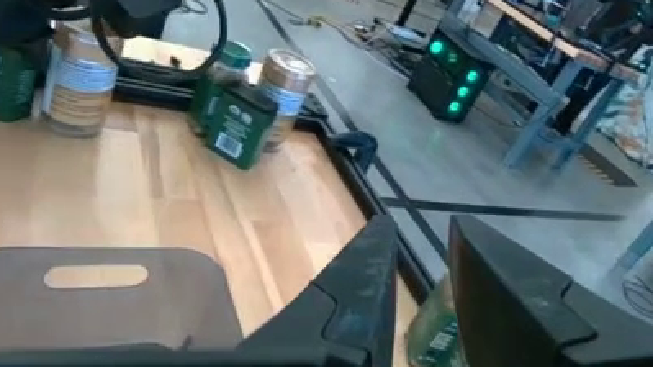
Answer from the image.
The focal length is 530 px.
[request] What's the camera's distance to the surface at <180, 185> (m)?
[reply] Roughly 0.540 meters.
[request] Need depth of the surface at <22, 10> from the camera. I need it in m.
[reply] Close to 0.439 meters.
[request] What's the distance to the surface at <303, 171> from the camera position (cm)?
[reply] Roughly 65.8 centimeters from the viewpoint.
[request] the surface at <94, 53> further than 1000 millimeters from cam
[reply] No.
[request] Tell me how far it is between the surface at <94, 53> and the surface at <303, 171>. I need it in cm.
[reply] Estimated: 27.0 centimeters.
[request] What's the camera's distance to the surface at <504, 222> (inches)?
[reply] Somewhere near 107.3 inches.
